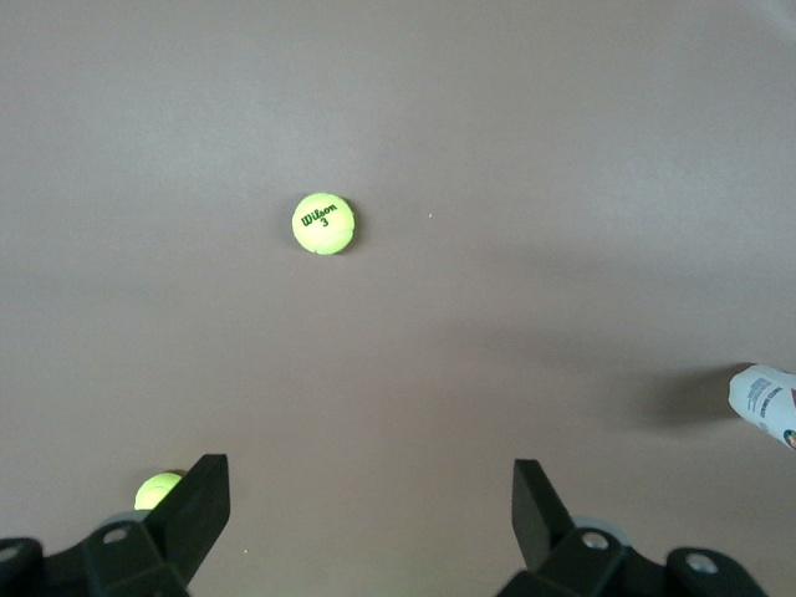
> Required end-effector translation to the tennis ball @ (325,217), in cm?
left by 7.3 centimetres, up by 12.4 centimetres, forward by 36.7 centimetres
